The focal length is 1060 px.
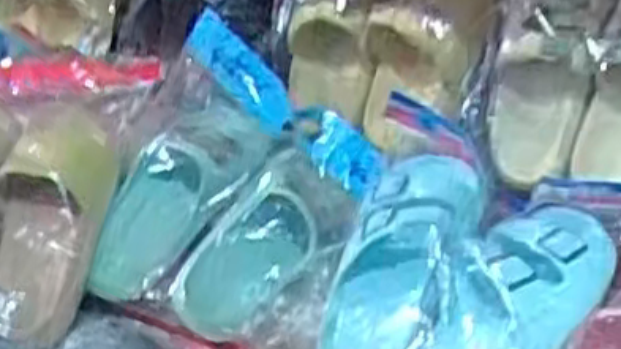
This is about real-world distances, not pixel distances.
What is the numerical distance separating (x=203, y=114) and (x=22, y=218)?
0.255 metres

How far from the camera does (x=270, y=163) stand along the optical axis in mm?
994

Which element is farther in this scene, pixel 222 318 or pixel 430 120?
pixel 430 120

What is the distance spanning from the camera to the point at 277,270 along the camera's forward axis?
3.091 ft

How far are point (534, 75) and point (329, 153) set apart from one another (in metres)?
0.209

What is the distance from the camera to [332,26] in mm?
1096

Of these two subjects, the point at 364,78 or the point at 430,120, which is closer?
the point at 430,120

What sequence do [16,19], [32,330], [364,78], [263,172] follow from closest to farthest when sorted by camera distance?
1. [32,330]
2. [263,172]
3. [364,78]
4. [16,19]

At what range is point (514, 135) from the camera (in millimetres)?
1032

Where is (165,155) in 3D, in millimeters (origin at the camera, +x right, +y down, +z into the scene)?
(-140, -18, 1014)

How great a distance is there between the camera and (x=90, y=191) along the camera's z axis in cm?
98.7

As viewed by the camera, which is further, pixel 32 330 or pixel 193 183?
pixel 193 183

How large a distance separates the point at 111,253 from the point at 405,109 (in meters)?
0.311

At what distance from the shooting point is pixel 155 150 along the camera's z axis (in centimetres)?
102.1

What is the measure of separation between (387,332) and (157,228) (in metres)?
0.252

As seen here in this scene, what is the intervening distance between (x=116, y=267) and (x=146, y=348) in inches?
3.21

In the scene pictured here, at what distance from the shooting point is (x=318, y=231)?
38.01 inches

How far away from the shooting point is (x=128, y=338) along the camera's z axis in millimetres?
959

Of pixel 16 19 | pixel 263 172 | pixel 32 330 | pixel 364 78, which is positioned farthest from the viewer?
pixel 16 19

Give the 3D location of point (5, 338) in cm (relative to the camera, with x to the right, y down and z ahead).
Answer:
(-26.1, 14.1, 89.0)

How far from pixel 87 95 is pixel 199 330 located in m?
0.294

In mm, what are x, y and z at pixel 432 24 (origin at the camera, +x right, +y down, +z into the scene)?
(119, -147, 1053)

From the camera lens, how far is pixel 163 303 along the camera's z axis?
0.929 meters
